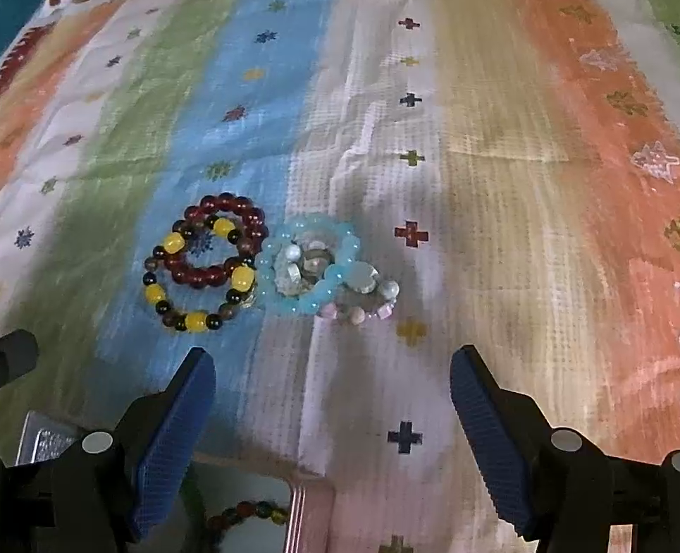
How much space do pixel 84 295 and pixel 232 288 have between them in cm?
12.2

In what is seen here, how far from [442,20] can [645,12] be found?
26.4cm

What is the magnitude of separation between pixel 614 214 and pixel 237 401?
0.250 m

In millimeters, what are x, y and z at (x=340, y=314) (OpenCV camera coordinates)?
(0, 20, 235)

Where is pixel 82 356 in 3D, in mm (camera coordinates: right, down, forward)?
(-171, 55, 248)

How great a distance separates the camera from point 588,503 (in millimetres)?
58

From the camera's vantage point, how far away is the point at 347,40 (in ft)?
1.144

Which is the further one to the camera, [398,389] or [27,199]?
[27,199]

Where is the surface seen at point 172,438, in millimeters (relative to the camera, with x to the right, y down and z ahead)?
(-36, 36, 85)

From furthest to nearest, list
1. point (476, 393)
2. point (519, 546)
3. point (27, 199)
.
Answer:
point (27, 199) > point (519, 546) > point (476, 393)

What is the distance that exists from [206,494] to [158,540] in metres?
0.043

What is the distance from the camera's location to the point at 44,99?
410mm

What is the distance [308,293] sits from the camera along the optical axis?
0.238 meters

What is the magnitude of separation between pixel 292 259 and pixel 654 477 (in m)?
0.218

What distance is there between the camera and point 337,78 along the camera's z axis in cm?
32.4

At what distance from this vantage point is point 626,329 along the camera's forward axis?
203 millimetres

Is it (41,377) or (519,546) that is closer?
(519,546)

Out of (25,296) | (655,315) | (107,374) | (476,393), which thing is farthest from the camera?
(25,296)

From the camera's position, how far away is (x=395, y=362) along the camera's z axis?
0.712ft

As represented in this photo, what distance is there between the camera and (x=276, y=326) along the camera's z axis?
0.239 m

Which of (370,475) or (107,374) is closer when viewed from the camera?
(370,475)

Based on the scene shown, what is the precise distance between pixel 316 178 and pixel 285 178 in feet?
0.072

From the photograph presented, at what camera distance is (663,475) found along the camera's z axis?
6.3 centimetres
